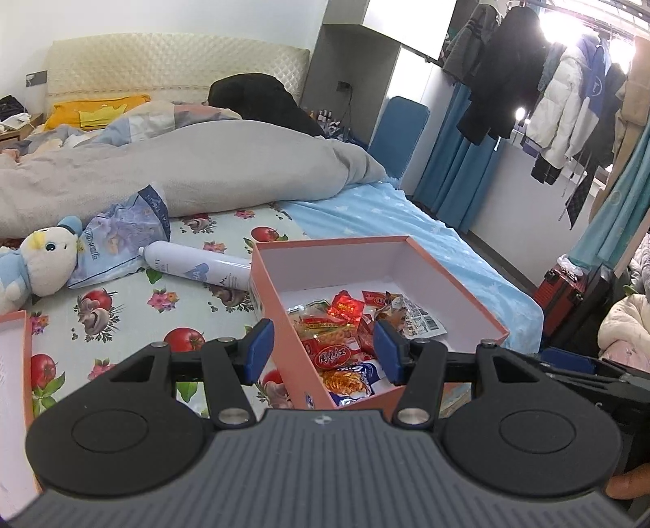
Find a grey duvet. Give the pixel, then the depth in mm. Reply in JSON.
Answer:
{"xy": [195, 171], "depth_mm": 723}

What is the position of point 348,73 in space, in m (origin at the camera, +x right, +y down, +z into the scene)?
(0.187, -1.406, 2.061)

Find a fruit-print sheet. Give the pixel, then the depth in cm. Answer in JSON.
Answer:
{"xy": [134, 320], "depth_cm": 41.8}

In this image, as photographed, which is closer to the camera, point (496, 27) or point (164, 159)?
point (164, 159)

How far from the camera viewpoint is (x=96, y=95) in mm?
1258

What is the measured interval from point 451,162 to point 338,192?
5.866 feet

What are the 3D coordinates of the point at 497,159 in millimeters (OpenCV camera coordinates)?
(1362, -750, 2036)

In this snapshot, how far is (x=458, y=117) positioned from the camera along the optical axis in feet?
7.18

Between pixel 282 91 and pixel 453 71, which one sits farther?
pixel 453 71

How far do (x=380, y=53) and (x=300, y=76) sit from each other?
60.4 centimetres

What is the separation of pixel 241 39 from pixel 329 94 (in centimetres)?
82.5

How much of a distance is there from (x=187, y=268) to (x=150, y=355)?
458 mm

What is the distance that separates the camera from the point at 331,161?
0.98 m

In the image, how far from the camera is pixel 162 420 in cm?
5.2

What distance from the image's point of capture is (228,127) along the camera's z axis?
36.34 inches

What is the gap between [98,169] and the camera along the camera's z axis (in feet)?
2.05

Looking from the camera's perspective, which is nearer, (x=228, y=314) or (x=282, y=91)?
(x=228, y=314)

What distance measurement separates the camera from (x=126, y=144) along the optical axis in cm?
80.0

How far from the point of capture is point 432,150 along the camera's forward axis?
2447mm
